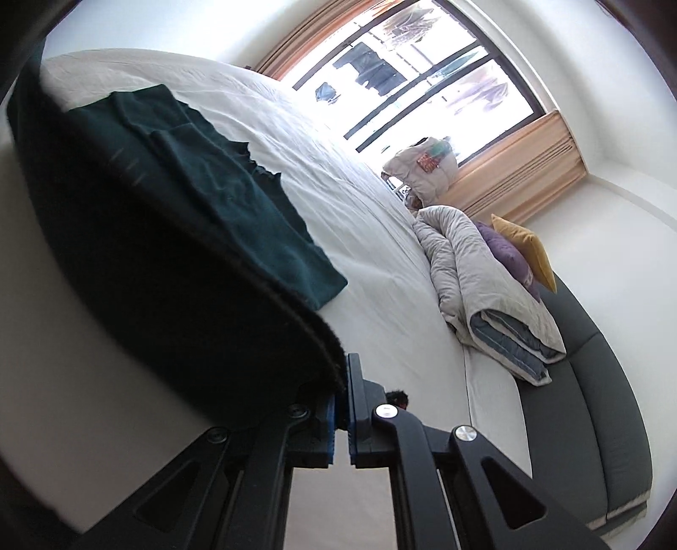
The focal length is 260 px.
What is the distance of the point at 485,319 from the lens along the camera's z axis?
34.87 inches

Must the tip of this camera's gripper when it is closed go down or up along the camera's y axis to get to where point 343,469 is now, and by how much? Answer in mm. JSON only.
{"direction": "down", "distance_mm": 198}

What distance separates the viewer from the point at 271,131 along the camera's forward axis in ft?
2.159

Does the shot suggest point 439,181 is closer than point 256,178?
No

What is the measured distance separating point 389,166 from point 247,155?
6.322ft

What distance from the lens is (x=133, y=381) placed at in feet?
0.555

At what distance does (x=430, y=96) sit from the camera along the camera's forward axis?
1.943m

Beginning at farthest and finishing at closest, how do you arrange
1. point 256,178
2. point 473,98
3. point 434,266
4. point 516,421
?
point 473,98 > point 434,266 > point 516,421 > point 256,178

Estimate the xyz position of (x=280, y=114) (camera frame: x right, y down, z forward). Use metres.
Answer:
(-0.217, -0.669, 0.800)

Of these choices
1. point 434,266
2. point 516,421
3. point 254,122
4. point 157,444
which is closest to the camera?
point 157,444

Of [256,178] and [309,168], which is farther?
[309,168]

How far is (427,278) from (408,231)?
0.326 metres

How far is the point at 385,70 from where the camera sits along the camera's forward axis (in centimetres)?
191.4

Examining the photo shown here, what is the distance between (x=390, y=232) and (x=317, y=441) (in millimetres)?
989

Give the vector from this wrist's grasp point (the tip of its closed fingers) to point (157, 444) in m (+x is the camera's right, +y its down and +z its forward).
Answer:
(-0.158, 0.095, 0.028)

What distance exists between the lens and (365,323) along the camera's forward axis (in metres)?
0.516

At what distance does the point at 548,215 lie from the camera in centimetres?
200.3

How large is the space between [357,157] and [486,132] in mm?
1875

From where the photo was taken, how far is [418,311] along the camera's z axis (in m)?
0.780

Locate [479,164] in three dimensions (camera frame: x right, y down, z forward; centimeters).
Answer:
(133.7, -121.5, 199.7)

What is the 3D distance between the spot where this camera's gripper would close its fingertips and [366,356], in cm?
34.3

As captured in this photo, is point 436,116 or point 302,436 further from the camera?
point 436,116

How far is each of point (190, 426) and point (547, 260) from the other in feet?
5.215

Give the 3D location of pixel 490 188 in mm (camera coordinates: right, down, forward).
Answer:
(1485, -1016, 2093)

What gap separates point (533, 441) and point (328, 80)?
3312mm

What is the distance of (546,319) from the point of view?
3.292ft

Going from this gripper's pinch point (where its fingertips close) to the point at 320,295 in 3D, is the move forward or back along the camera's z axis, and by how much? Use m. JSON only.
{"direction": "forward", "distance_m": 0.288}
